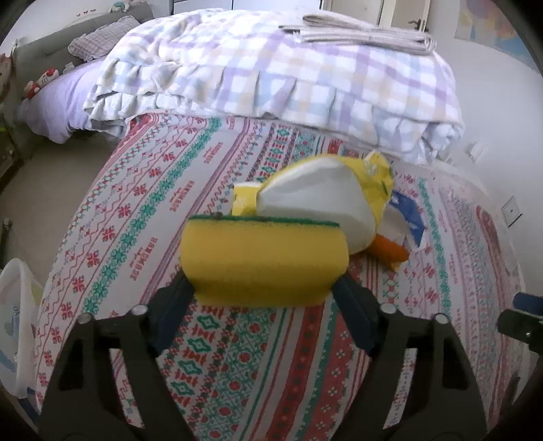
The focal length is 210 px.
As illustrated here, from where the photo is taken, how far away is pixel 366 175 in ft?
0.366

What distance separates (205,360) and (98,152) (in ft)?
3.208

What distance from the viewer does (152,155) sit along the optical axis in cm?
21.9

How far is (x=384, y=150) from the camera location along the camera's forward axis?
0.769ft

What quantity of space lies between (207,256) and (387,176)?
11.5cm

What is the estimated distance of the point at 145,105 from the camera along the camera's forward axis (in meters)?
0.271

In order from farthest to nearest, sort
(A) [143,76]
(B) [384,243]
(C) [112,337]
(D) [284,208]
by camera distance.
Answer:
(A) [143,76] > (B) [384,243] > (D) [284,208] > (C) [112,337]

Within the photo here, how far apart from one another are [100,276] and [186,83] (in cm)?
23.3

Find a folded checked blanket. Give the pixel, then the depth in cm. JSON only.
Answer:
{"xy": [271, 74], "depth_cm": 20.3}

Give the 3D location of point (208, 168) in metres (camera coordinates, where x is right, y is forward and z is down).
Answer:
(-0.058, 0.211, -0.047)

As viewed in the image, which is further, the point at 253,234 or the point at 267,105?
the point at 267,105

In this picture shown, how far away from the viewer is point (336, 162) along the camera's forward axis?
0.372 feet

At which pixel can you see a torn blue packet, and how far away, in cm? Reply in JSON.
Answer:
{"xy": [407, 210], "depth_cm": 17.0}

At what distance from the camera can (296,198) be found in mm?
127

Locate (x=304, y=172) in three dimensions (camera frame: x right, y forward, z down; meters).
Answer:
(0.025, 0.123, -0.025)

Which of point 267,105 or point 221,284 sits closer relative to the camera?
point 221,284

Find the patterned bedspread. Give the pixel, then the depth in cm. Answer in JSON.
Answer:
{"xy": [153, 190], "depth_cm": 18.6}

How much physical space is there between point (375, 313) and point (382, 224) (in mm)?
113

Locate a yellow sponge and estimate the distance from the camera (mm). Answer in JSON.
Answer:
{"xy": [264, 257], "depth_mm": 94}

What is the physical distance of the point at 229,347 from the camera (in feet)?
0.373

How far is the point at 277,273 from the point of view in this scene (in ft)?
0.311

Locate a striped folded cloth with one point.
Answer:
(367,34)

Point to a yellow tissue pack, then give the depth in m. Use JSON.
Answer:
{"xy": [322, 199], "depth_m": 0.123}
